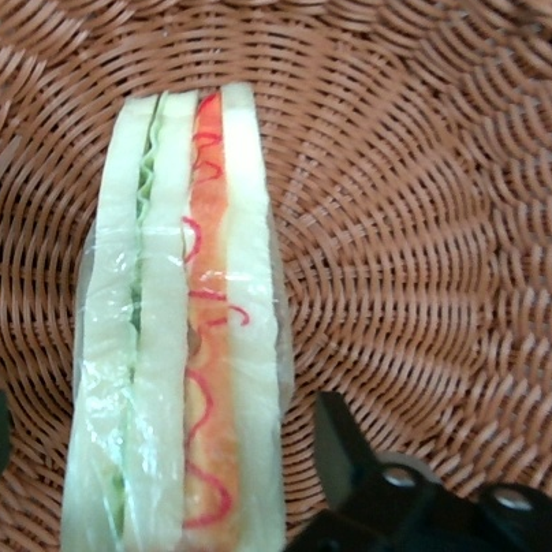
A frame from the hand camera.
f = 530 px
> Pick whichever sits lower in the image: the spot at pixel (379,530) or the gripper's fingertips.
The spot at pixel (379,530).
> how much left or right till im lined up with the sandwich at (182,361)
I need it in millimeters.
7 mm right.
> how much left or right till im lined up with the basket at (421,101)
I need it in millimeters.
99 mm right.
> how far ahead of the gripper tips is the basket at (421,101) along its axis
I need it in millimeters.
About 62 mm.
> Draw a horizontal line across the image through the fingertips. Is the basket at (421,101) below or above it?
Above.
